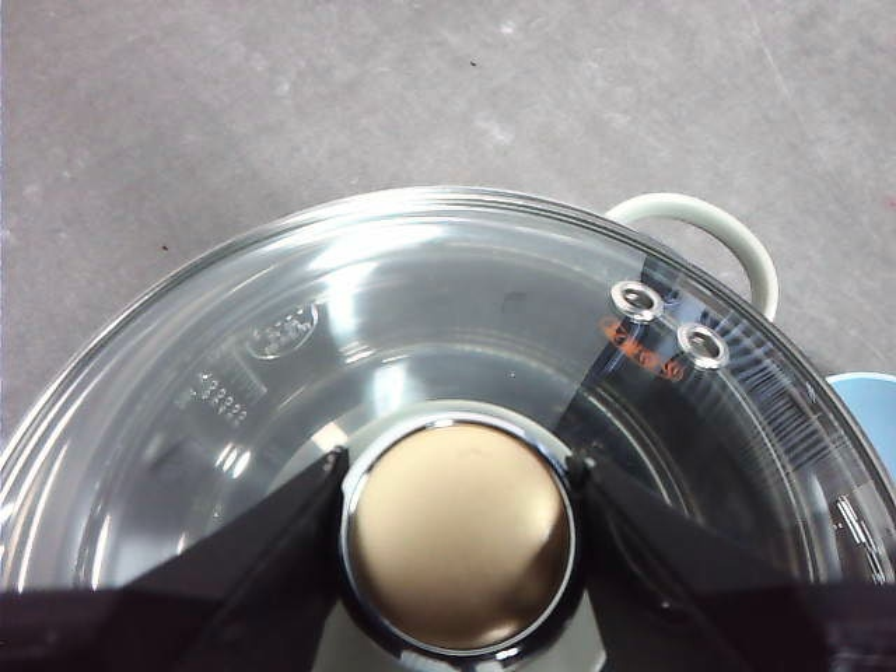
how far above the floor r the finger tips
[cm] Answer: 18.2 centimetres
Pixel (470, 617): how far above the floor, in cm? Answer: 20.4 centimetres
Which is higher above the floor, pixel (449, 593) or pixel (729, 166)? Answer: Pixel (449, 593)
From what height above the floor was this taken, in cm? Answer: 31.4 centimetres
